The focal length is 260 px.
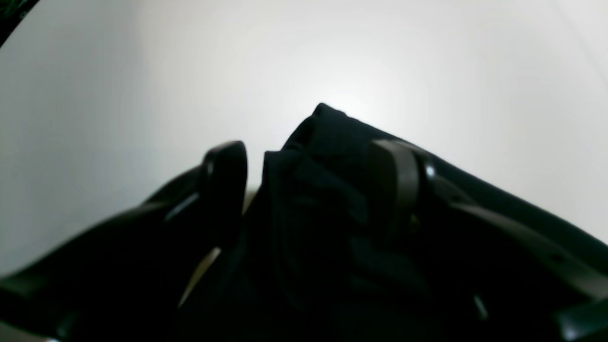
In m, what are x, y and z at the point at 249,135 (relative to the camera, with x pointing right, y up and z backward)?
(-0.041, 0.027, -0.178)

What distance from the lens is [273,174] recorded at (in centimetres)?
15.4

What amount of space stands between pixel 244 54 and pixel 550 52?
0.277 meters

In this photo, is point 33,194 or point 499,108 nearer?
point 33,194

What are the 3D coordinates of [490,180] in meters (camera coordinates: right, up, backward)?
(0.135, -0.005, -0.191)

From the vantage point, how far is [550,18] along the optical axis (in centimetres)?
24.8

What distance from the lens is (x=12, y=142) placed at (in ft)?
0.520

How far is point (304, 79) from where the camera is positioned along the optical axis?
19.5 cm

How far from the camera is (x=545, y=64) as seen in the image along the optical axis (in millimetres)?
230

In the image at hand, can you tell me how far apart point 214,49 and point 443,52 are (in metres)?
0.188

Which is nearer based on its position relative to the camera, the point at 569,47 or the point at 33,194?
the point at 33,194

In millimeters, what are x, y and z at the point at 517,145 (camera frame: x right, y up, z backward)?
(165, 22, -202)

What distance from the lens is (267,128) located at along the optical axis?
0.181m

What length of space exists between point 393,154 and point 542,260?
0.144ft

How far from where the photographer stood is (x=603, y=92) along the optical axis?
231mm

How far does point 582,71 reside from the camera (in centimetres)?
23.4

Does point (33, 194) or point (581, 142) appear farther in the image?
point (581, 142)

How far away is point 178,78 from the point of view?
18.3cm

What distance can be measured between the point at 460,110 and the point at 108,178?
0.255 m

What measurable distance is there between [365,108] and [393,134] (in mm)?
28

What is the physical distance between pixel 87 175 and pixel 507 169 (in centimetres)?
29.2
